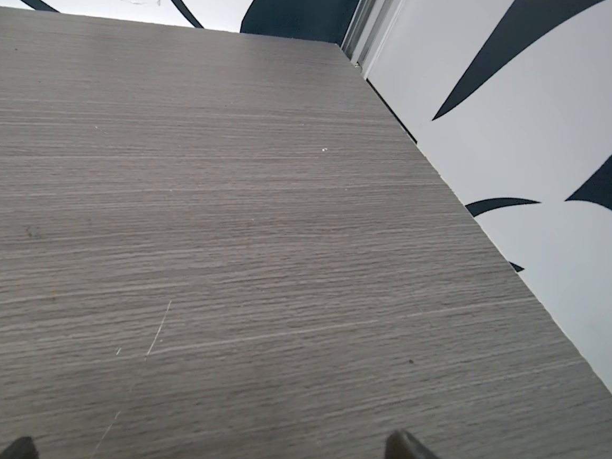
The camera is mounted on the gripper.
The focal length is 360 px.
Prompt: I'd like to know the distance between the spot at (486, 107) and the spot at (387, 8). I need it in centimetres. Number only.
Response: 16.6

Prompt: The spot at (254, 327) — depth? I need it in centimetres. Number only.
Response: 17.4

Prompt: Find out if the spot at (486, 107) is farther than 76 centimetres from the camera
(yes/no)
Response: no

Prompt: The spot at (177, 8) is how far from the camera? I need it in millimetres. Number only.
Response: 365

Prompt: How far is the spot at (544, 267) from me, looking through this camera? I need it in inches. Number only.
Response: 13.1

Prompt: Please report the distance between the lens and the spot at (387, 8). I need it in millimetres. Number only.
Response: 442

